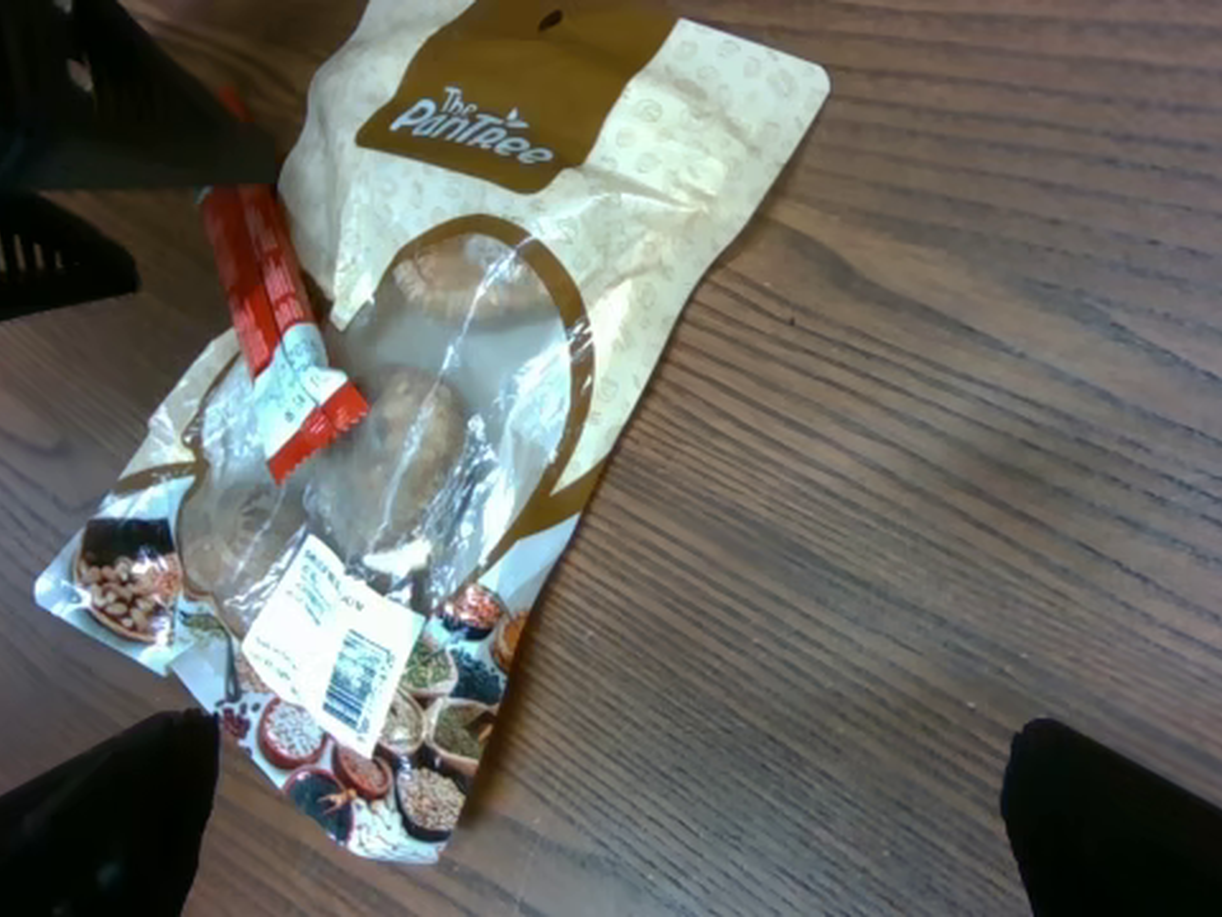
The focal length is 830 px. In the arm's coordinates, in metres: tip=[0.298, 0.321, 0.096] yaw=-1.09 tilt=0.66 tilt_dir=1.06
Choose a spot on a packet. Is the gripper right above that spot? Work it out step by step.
Packet: at (538, 156)
Going straight down, the gripper lands at: (792, 651)
Gap right in the image ≈ -0.055 m
Gap up in the image ≈ 0.119 m
Image right, in the arm's axes = (cos(yaw), sin(yaw)) = (cos(-1.09), sin(-1.09)) = (0.462, -0.887)
Image up, in the arm's axes = (-sin(yaw), cos(yaw)) = (0.887, 0.462)
Move = gap right × image right + gap up × image up = -0.055 × (0.462, -0.887) + 0.119 × (0.887, 0.462) = (0.080, 0.104) m
New position = tip + move = (0.298, 0.321) + (0.080, 0.104) = (0.378, 0.425) m
Length of the move = √(0.080² + 0.104²) = 0.131 m
Lined up (within 0.02 m)? 0.131 ≥ 0.02, so no
